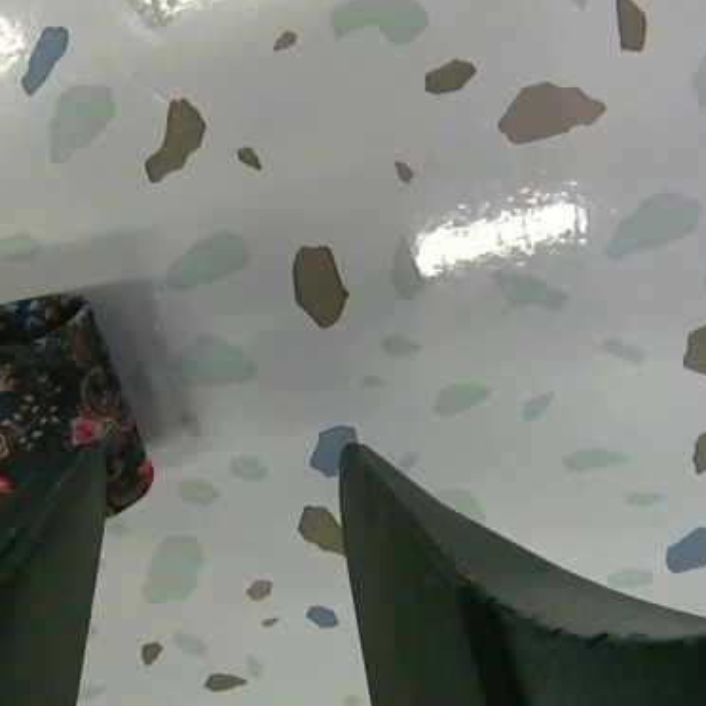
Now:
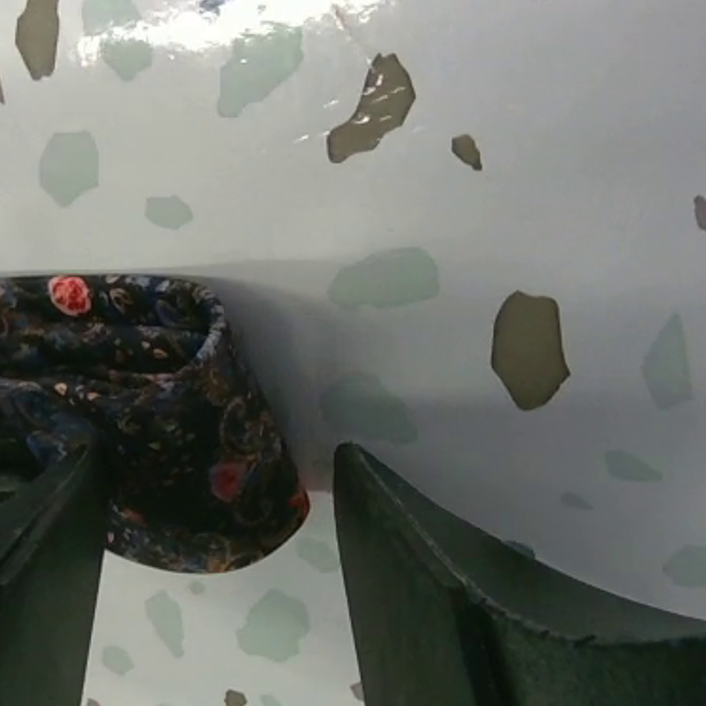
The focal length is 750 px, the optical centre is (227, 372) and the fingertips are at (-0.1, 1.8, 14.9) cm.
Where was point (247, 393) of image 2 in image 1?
[107, 368]
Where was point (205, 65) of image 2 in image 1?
[34, 125]
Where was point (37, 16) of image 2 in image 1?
out of view
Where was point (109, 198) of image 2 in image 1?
out of view
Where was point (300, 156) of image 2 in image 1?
[126, 182]
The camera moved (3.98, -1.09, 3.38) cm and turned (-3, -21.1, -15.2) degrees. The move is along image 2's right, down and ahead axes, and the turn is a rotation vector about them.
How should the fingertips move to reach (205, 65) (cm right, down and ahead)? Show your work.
Match in image 1: (34, 125)
Lens distortion: small
With the camera's turn undone = (34, 125) rotated by (3, 21.1, 15.2) degrees = (388, 78)
Disparity in x = 388 - 205 = 183 px
Pixels from centre = 388 - 227 = 161 px
Depth = (focal length * move right - pixels from centre * move ahead) / disparity = (750 * 3.98 - 161 * 3.38) / 183 = (2985 - 544.18) / 183 = 2440.82 / 183 = 13.3 cm
Right of the camera = (x - centre x) * depth / focal length = (205 - 227) * 13.3 / 750 = -0.4 cm
Down from the camera = (y - centre y) * depth / focal length = (65 - 372) * 13.3 / 750 = -5.4 cm
From the fingertips = (right, down, depth) - fingertips = (-0.4, -5.4, 13.3) - (-0.1, 1.8, 14.9) = (-0.3, -7.2, -1.6) cm
If I closed now, would that point be between the fingertips? no
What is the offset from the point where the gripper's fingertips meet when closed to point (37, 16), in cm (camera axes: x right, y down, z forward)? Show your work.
Match in image 1: out of view, so can't triangulate
Depth by eye ~ 15.1 cm
Right of the camera = (x - centre x) * depth / focal length = (37 - 227) * 15.1 / 750 = -3.8 cm
Down from the camera = (y - centre y) * depth / focal length = (16 - 372) * 15.1 / 750 = -7.2 cm
From the fingertips = (right, down, depth) - fingertips = (-3.8, -7.2, 15.1) - (-0.1, 1.8, 14.9) = (-3.7, -9.0, 0.2) cm
If I closed now, would that point be between the fingertips? no
